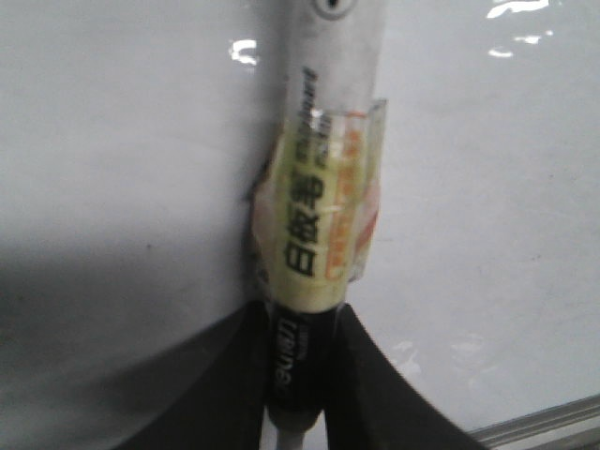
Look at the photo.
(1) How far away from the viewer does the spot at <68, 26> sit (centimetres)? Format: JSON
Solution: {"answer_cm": 8.5}
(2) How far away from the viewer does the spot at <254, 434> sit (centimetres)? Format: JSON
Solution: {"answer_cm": 6.8}
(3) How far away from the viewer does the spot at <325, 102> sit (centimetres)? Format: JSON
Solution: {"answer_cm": 7.7}
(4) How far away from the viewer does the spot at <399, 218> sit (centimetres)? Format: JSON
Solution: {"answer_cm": 11.8}
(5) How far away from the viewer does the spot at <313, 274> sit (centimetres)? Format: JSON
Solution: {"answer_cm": 8.5}
